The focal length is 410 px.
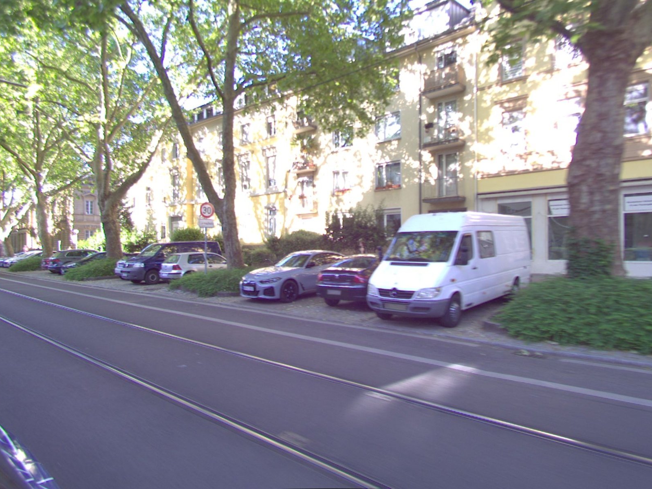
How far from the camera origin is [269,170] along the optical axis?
1230 inches

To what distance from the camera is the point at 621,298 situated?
6.77 meters

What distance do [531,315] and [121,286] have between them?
59.0 ft

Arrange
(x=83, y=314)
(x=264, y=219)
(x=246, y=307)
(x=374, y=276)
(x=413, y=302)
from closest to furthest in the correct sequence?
(x=413, y=302)
(x=374, y=276)
(x=83, y=314)
(x=246, y=307)
(x=264, y=219)

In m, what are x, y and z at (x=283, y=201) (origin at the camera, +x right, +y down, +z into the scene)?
(-3.12, -3.06, 29.92)

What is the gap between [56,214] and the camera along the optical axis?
64677mm

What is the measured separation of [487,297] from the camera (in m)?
9.63

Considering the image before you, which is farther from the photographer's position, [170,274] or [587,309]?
[170,274]

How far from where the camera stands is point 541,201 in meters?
18.5

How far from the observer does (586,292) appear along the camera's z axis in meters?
7.17

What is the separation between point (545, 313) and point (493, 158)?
47.5 feet

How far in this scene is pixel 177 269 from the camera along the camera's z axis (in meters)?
17.2

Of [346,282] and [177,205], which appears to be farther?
[177,205]

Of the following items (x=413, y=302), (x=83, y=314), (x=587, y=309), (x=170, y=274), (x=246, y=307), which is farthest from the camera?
(x=170, y=274)

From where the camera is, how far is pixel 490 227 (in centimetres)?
1001

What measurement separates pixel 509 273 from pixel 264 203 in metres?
23.0

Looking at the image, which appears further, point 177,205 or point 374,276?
point 177,205

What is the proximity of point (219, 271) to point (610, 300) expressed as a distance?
12.1 meters

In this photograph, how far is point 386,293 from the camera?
866cm

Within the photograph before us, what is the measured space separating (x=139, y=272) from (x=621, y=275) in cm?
1775

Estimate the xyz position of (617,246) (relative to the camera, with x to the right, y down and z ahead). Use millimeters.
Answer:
(5645, 35, 7764)

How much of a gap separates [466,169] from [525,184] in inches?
120

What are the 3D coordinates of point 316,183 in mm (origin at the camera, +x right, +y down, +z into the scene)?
(-614, -4012, 27777)
